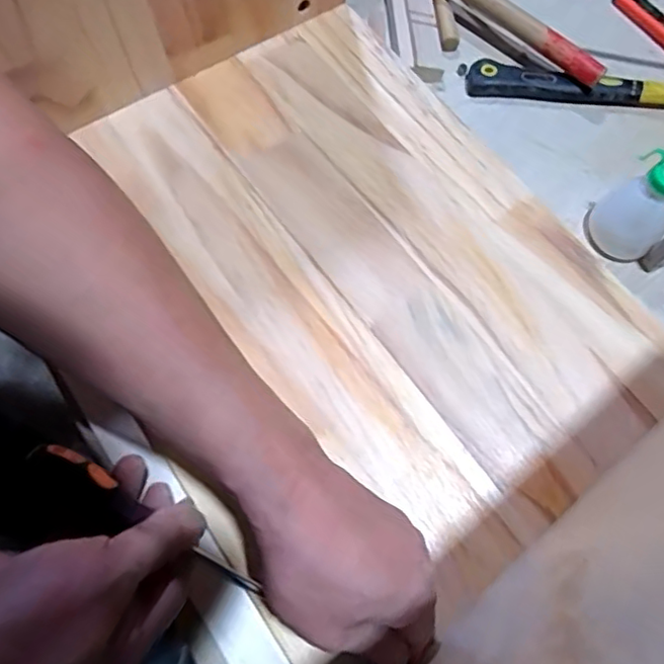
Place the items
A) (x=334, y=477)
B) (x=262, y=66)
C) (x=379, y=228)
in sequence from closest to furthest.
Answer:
1. (x=334, y=477)
2. (x=379, y=228)
3. (x=262, y=66)

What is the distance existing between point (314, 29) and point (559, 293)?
33.0 cm

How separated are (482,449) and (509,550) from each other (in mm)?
64

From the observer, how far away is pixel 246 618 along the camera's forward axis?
0.389m

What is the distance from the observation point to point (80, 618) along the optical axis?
0.985 feet

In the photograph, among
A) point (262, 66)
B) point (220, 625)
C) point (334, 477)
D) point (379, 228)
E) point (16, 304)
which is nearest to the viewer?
point (16, 304)

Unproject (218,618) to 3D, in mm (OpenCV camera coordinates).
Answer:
(-66, 172, 391)

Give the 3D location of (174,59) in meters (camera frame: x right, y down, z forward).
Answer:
(-0.130, -0.229, 0.490)

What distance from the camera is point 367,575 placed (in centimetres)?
29.4

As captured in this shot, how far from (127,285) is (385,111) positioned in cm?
31.2

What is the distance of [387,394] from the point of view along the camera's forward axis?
0.420m

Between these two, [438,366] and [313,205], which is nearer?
[438,366]

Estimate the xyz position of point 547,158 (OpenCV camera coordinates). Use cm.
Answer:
(21.3, -17.1, 54.5)

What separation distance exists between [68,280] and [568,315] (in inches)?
13.31

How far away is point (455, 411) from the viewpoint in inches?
16.32

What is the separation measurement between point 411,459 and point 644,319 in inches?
8.39

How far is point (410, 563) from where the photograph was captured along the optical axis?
31.1 cm

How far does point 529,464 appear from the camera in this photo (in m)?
0.401

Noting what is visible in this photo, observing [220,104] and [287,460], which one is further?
[220,104]

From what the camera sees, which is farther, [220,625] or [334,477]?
[220,625]

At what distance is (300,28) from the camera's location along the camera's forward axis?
1.728 feet

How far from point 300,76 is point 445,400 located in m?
0.312

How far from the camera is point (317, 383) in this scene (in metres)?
0.426
